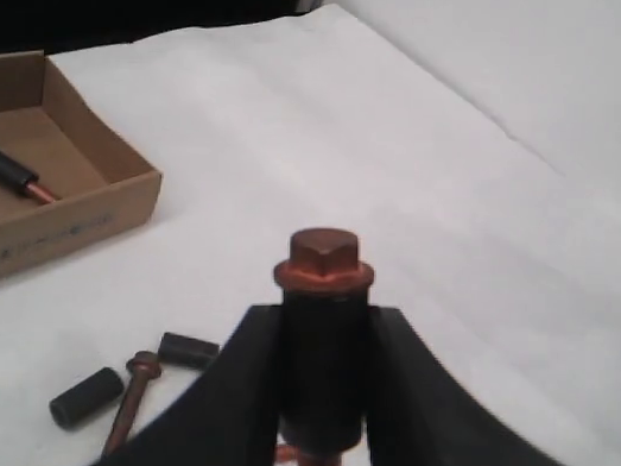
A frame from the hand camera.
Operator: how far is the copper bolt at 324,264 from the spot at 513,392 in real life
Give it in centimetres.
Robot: 36.6 centimetres
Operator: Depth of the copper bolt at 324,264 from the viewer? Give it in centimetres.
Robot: 10.1 centimetres
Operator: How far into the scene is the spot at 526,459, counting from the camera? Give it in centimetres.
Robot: 6.9 centimetres
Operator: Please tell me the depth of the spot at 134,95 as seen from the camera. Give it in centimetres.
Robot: 49.7 centimetres
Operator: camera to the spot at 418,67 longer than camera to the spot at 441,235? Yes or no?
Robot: Yes
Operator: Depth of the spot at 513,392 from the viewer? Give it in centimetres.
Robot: 42.2 centimetres
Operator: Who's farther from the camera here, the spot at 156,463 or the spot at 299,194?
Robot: The spot at 299,194
